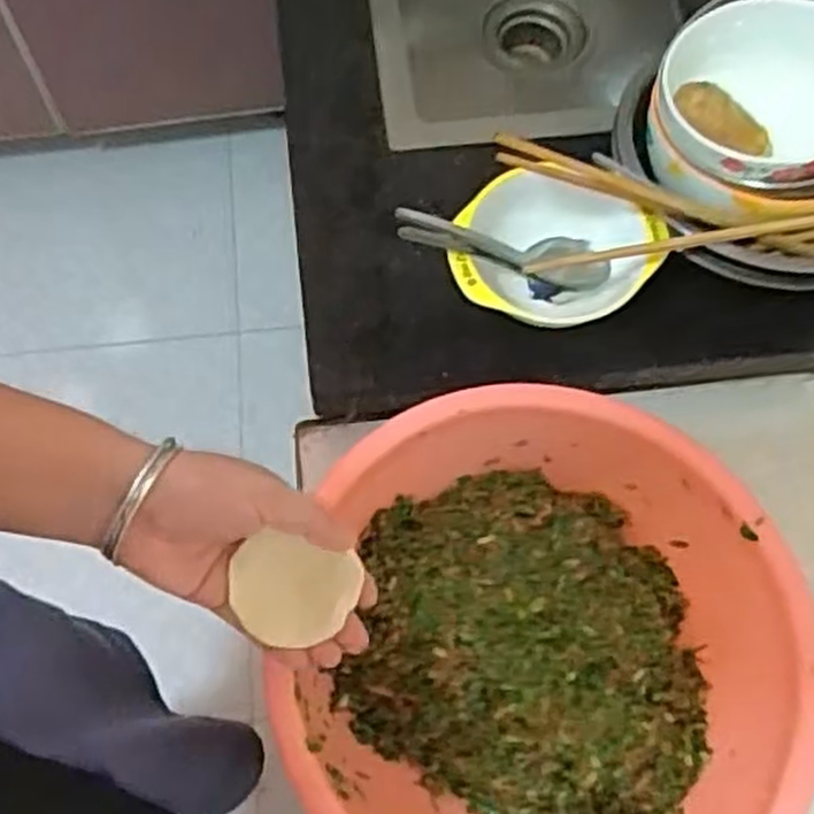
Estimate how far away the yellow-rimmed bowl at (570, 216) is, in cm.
60.0
